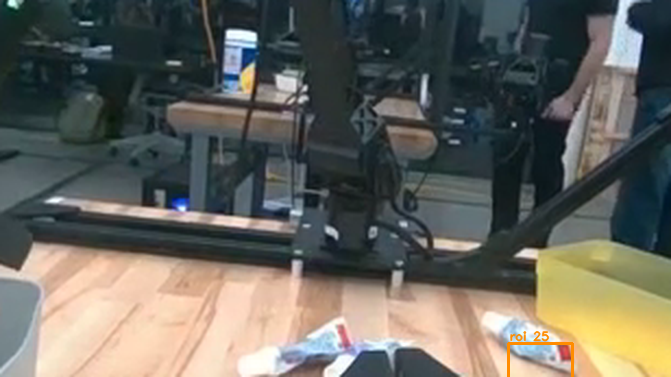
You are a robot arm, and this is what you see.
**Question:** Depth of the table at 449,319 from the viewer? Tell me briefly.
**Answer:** Roughly 68.3 centimetres.

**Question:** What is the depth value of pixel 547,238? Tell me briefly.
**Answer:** Looks like 80.9 centimetres.

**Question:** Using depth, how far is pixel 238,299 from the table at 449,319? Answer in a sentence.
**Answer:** They're about 20.6 centimetres apart.

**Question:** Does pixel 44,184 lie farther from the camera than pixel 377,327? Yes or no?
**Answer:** Yes.

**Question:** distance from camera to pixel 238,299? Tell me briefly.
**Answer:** Maybe 66.2 centimetres.

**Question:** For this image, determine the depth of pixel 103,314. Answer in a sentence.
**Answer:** It's 59.1 centimetres away.

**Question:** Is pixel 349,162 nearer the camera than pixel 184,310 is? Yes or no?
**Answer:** No.

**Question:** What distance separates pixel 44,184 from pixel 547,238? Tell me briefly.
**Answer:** Approximately 299.8 centimetres.

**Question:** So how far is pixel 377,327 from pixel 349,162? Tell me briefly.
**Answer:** About 17.4 centimetres.

